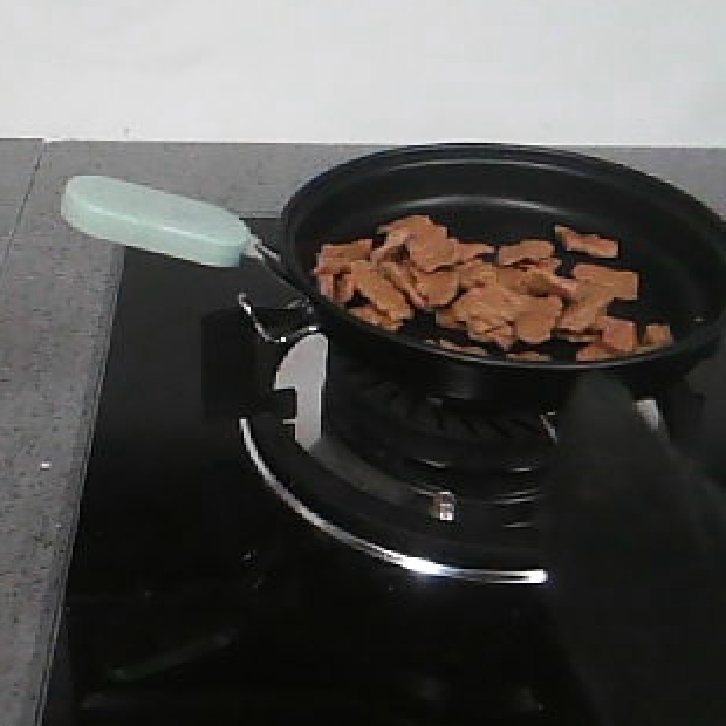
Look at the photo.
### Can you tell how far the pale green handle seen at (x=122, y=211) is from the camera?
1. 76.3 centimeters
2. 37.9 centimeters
2

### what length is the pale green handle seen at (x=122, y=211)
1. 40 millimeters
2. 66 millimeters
2

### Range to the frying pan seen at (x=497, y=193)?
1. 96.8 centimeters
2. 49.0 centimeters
2

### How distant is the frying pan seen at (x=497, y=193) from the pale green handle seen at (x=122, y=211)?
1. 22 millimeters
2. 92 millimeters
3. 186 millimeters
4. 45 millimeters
3

